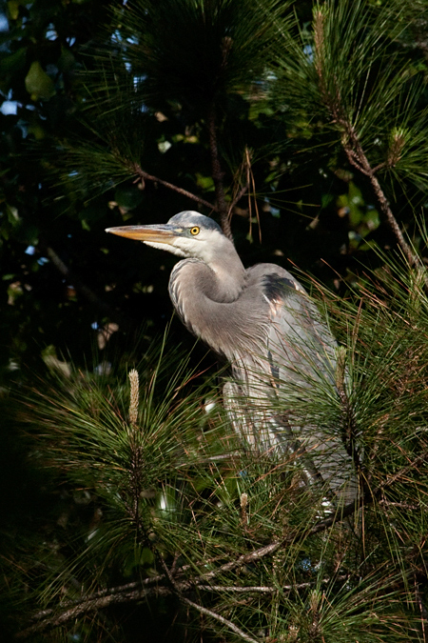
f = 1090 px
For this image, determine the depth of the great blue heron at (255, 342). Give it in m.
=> 1.90 metres
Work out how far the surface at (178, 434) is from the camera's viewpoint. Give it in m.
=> 1.44 metres
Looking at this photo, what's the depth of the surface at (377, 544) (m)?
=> 1.45 metres
